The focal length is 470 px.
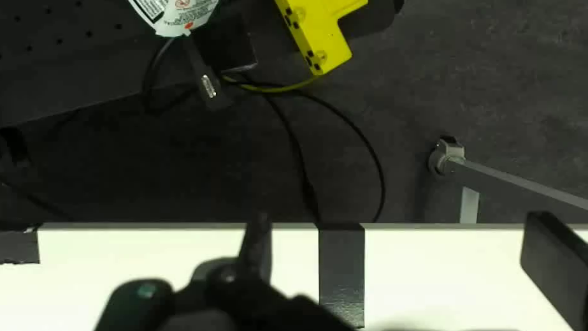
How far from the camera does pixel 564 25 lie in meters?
1.243

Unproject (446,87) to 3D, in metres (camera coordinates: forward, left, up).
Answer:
(1.241, -0.408, 0.208)

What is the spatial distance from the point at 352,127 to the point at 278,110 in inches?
7.93

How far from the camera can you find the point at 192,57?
39.1 cm

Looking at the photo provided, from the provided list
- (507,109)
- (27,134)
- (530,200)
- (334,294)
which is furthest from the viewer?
(507,109)

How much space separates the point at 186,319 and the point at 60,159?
3.954 ft

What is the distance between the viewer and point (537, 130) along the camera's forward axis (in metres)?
1.281

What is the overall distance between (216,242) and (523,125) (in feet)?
3.565

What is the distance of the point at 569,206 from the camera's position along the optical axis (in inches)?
28.32

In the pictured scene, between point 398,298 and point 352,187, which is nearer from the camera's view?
point 398,298

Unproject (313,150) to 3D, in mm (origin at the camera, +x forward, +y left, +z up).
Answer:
(1231, -52, 40)

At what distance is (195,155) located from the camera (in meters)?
1.205

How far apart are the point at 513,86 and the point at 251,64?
104.3cm

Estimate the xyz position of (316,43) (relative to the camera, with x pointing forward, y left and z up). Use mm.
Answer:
(402, -20, 105)

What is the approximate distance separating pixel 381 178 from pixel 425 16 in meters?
0.438

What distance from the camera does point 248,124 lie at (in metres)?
1.207

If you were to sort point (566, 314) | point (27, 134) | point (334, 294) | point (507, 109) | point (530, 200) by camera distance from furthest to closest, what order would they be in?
point (507, 109), point (27, 134), point (530, 200), point (334, 294), point (566, 314)

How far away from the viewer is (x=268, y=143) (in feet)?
3.996

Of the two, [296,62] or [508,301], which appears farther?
[296,62]

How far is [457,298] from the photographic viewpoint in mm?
511

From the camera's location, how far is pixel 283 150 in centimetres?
122.4

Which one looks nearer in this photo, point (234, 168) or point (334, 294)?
point (334, 294)

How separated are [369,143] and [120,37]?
903 millimetres
